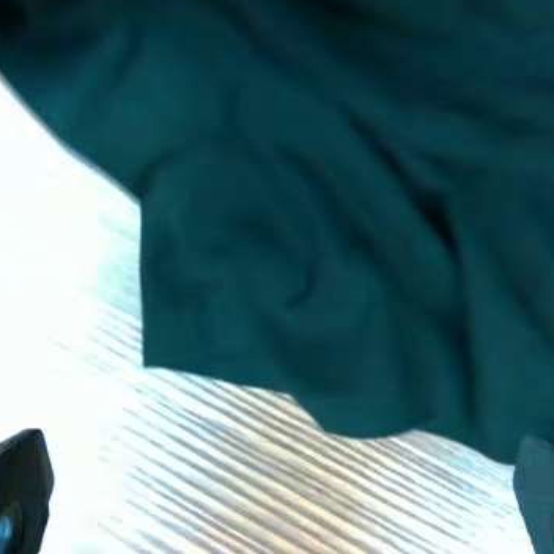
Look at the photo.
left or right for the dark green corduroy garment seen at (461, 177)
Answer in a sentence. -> With the gripper as reference, the dark green corduroy garment seen at (461, 177) sits to the right.
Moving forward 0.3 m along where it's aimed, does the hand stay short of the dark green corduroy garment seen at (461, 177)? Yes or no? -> no
